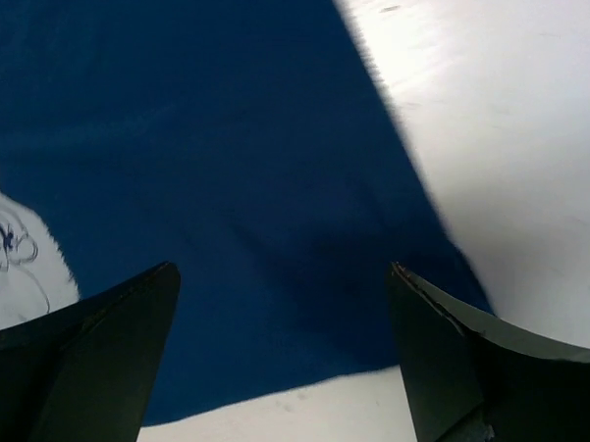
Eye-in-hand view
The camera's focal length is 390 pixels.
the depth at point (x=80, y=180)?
It's about 26.7 centimetres away.
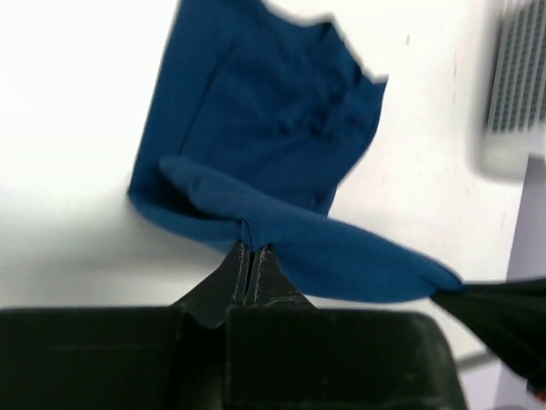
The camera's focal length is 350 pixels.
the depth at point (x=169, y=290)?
It's about 32.2 centimetres away.
